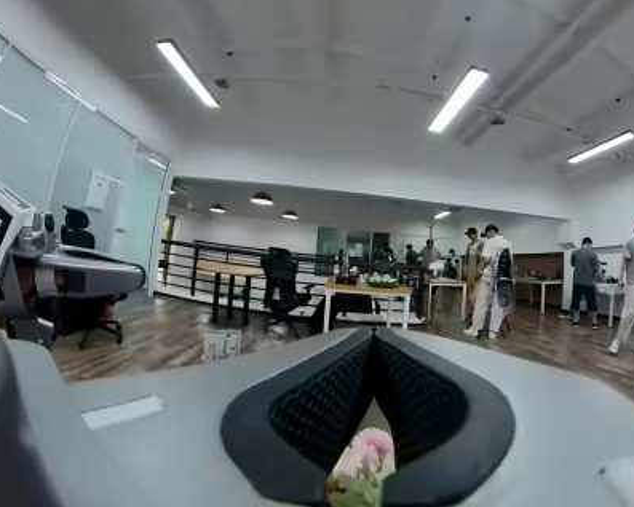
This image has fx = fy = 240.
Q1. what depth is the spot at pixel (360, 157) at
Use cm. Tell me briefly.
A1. From the lens, the spot at pixel (360, 157) is about 373.2 cm away.

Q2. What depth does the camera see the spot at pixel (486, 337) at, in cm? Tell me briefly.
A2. The distance from the camera to the spot at pixel (486, 337) is 283.3 cm.

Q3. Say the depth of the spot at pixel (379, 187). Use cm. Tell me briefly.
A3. From the lens, the spot at pixel (379, 187) is about 369.9 cm away.

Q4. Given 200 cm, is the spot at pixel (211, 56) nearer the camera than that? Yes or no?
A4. No

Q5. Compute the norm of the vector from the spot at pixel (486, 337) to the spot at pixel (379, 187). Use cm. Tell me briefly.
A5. Between the spot at pixel (486, 337) and the spot at pixel (379, 187), the distance is 281.1 cm.

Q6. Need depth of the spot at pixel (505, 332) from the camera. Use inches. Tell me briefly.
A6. The camera sees the spot at pixel (505, 332) at a depth of 113.5 in.

